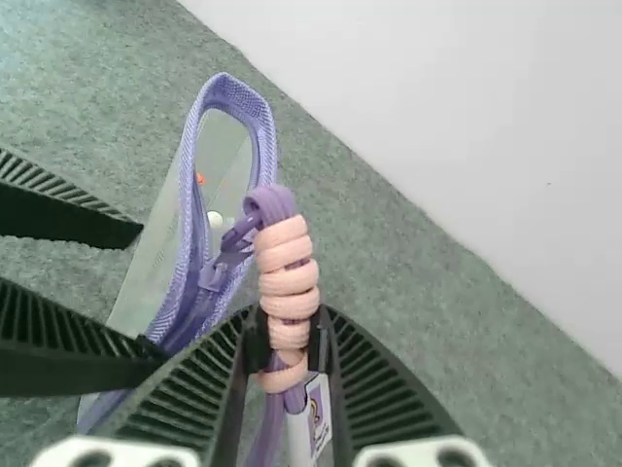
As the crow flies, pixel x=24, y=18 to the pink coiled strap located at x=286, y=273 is 50.8 centimeters.
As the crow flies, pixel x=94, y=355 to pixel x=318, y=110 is 48.4 centimeters.
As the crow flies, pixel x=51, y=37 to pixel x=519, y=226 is 54.7 centimeters.
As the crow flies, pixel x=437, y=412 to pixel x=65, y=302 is 31.5 centimeters.
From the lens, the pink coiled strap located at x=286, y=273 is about 10.8 centimeters away.
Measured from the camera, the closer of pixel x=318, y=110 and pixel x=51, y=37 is pixel x=51, y=37.
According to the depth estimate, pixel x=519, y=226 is 51.1 centimeters from the camera.
